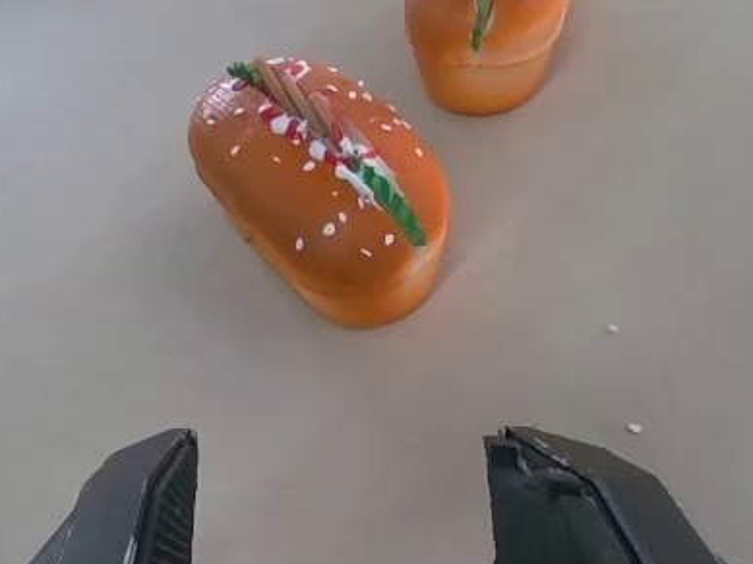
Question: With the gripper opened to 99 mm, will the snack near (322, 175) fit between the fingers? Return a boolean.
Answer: True

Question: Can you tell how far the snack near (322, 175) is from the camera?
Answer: Approximately 192 mm.

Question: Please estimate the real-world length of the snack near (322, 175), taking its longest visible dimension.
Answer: Approximately 84 mm.

